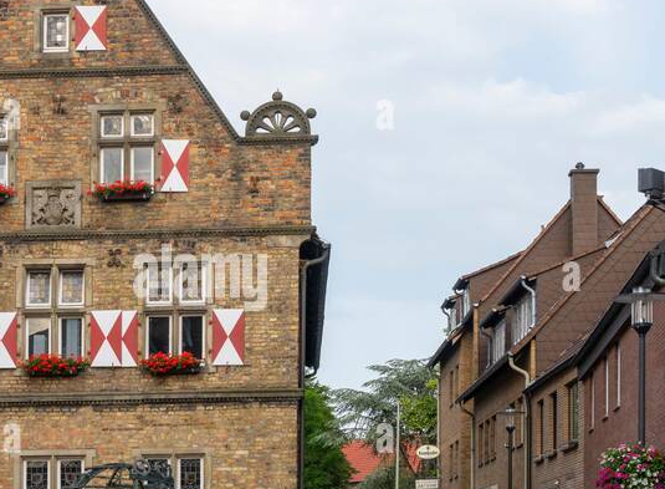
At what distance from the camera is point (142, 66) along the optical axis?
33792 mm

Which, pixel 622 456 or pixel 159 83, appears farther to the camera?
pixel 159 83

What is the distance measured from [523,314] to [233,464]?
21.2 m

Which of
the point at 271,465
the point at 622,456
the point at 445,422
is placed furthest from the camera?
the point at 445,422

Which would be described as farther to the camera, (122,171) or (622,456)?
(122,171)

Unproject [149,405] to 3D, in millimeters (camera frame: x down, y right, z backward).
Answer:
(2960, -3373, -32732)

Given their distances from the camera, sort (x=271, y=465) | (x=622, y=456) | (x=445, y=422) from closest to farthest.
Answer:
(x=622, y=456) < (x=271, y=465) < (x=445, y=422)

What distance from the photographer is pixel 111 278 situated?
1306 inches

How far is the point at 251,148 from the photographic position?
110ft

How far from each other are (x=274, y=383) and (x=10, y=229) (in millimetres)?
5808

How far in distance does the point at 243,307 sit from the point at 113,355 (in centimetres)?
258

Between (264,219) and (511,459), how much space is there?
19114mm

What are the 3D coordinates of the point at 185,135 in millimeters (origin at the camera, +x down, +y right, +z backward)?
(-2057, -2758, -33537)

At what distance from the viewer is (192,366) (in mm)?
32608

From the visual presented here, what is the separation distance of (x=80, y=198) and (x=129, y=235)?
1.21 meters

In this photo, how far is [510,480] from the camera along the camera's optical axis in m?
50.0

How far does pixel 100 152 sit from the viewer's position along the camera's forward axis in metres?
33.6

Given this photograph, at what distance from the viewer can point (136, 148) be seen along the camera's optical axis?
1323 inches

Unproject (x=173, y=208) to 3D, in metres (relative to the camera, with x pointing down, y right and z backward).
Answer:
(-0.68, -2.97, -33.29)

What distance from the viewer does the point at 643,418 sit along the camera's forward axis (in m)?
24.3

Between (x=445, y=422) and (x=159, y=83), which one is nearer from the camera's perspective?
(x=159, y=83)

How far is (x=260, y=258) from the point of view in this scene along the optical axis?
3302cm

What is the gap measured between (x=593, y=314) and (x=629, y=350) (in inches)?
672
